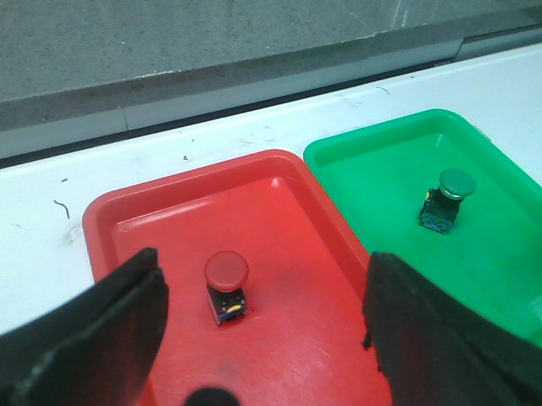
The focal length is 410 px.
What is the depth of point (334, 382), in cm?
37.4
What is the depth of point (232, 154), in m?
0.56
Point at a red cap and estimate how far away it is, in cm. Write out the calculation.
Location: (226, 268)
Edges: (204, 271), (247, 271)
Apparent span = 247 − 204 = 43 px
Real span ≈ 3.7 cm
Distance = focal length × real span / apparent span = 410 × 3.7 / 43 = 35.3 cm
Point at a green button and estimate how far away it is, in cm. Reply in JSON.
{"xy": [458, 185], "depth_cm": 47.8}
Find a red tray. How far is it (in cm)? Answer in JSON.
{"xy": [258, 205], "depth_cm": 50.3}
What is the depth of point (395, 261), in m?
0.10
